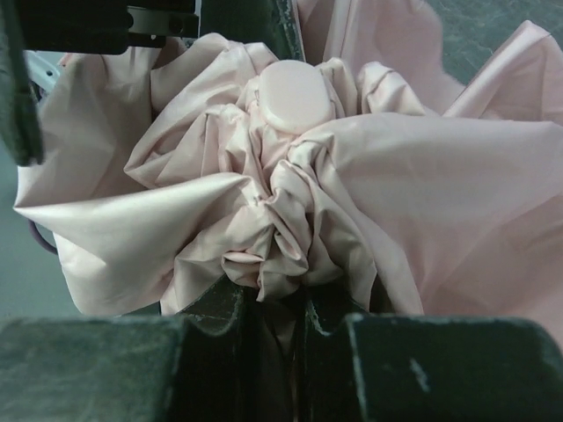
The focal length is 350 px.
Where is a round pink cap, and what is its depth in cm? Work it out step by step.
Position in the image: (293, 95)
Endpoints: (259, 105), (325, 87)
Apparent span = sqrt((325 - 259)^2 + (105 - 87)^2) = 68 px
Actual span: about 2.1 cm
Depth = focal length * actual span / apparent span = 350 * 2.1 / 68 = 10.8 cm
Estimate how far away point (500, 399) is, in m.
0.030
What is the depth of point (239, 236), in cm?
9.9
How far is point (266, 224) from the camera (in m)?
0.095
